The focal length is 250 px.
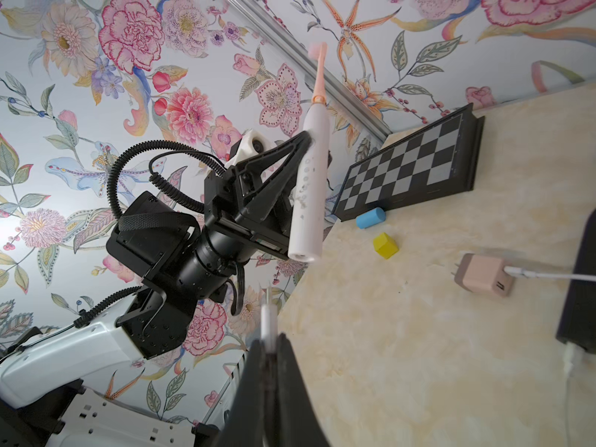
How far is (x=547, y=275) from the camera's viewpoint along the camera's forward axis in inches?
11.08

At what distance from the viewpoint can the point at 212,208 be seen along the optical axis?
19.2 cm

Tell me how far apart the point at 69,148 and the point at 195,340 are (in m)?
0.568

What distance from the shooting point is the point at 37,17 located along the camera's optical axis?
48.2 cm

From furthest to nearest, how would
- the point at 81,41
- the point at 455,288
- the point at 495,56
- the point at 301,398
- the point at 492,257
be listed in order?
1. the point at 81,41
2. the point at 495,56
3. the point at 455,288
4. the point at 492,257
5. the point at 301,398

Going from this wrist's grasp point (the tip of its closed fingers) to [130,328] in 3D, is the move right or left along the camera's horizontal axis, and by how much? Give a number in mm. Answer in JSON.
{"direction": "left", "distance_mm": 162}

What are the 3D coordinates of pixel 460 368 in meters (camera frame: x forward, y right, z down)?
(0.318, 0.184, 0.155)

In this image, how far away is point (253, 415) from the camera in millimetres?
63

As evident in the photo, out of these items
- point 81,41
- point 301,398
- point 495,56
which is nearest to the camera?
point 301,398

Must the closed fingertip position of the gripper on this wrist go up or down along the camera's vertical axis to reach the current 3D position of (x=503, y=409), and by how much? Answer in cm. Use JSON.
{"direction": "down", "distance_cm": 12.0}

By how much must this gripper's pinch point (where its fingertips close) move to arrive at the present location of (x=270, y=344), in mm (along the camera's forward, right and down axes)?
(-10, 1, -9)

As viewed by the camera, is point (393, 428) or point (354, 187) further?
point (354, 187)

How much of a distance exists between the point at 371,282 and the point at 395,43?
438 millimetres

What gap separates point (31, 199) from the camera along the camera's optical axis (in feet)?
1.743

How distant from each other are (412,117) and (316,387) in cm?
62.2

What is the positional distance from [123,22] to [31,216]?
19.40 inches

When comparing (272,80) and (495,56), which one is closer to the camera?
(495,56)

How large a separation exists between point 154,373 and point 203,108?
0.695 m

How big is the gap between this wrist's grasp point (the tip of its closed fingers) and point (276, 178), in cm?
12.3

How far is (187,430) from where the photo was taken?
40.9 centimetres

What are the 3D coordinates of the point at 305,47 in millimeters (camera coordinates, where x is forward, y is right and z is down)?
(656, 18, -437)

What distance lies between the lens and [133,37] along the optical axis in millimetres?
551

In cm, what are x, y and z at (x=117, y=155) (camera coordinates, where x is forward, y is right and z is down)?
(57.8, -45.5, -15.9)

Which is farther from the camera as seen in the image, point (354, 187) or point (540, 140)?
point (354, 187)

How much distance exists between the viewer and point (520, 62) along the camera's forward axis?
42.3 centimetres

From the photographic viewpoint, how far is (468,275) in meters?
0.337

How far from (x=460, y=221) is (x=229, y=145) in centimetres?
53.8
